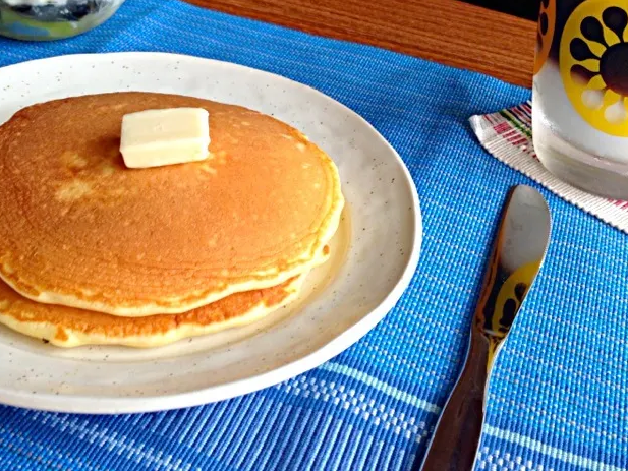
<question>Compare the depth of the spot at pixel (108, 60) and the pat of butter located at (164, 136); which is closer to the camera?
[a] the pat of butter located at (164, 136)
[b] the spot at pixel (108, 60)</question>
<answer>[a]</answer>
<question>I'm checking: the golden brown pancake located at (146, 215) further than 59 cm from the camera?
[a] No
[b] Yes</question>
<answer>[a]</answer>
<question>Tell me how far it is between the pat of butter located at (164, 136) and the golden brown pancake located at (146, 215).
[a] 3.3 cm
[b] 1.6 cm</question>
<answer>[a]</answer>
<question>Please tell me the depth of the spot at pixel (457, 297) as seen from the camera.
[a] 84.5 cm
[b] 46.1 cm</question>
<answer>[b]</answer>
